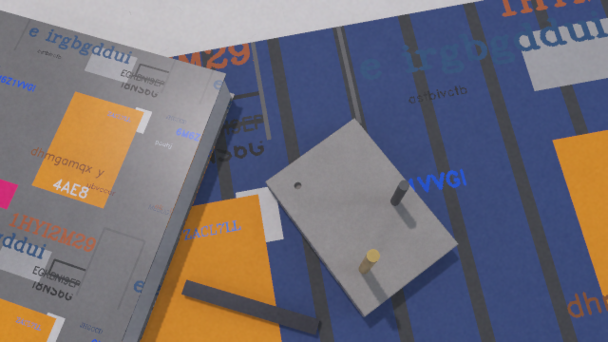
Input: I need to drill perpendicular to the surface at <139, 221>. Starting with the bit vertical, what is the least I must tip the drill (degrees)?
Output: 0
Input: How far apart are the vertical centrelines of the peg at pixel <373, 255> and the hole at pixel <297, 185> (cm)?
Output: 6
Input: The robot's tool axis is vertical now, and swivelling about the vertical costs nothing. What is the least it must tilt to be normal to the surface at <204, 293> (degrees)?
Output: 0
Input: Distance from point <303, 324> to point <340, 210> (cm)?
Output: 6
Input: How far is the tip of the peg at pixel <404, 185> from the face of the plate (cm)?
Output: 4
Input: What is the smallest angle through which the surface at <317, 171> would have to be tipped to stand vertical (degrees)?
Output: 90
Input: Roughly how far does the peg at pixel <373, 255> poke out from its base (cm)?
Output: 6
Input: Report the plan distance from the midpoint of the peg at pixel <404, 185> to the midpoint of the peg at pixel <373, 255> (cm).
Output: 4
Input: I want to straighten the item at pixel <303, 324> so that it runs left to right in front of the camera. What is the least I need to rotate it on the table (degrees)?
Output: 16
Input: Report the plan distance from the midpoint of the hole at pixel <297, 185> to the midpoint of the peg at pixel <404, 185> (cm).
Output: 5
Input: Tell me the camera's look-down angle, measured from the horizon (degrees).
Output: 74
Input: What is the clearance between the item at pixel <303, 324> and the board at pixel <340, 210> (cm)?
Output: 2
